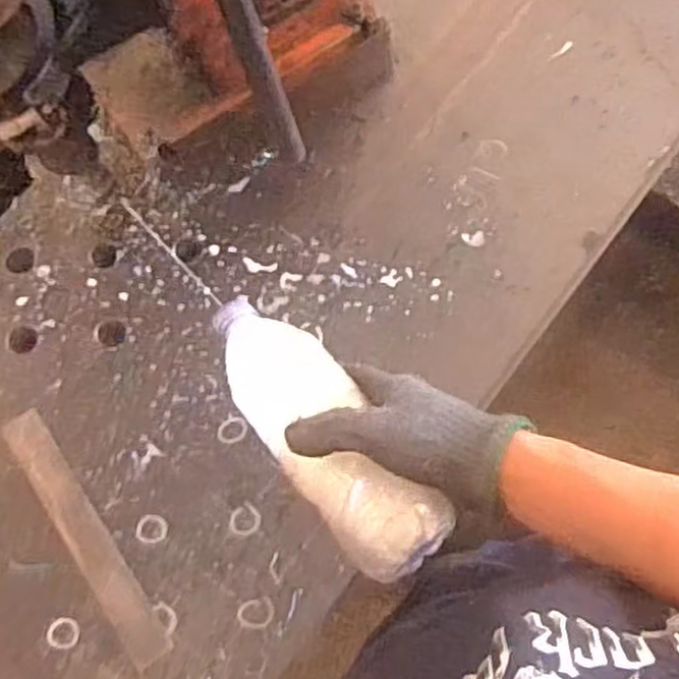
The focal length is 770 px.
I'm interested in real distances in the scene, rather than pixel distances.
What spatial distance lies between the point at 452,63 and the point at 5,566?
0.589 m

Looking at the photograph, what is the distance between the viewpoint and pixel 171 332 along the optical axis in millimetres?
703

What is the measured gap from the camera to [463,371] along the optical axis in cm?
66.1

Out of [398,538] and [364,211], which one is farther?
[364,211]

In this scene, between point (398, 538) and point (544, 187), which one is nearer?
point (398, 538)

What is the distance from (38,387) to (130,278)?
0.392 ft

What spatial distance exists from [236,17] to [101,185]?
0.257m

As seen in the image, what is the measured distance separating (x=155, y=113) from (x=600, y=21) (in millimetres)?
436

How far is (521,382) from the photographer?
1.399 m

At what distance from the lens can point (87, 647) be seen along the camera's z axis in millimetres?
651

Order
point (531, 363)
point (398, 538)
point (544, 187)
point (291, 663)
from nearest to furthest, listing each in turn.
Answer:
point (398, 538) < point (291, 663) < point (544, 187) < point (531, 363)

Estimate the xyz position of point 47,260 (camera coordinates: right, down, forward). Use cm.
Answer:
(-25.5, -7.2, 73.4)

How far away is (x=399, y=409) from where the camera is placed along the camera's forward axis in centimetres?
48.2

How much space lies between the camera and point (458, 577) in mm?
649

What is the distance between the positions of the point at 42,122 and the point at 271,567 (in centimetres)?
37.1

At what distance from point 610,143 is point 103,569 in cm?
57.7

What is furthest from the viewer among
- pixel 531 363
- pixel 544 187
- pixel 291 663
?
pixel 531 363

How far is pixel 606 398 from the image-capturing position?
4.707ft

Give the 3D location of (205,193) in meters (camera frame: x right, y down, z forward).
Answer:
(-0.120, -0.136, 0.737)

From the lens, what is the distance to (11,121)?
0.532 metres

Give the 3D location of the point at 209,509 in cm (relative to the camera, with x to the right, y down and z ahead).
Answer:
(-10.3, 13.9, 66.2)

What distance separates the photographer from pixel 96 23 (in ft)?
1.823

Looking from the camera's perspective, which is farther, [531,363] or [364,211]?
[531,363]
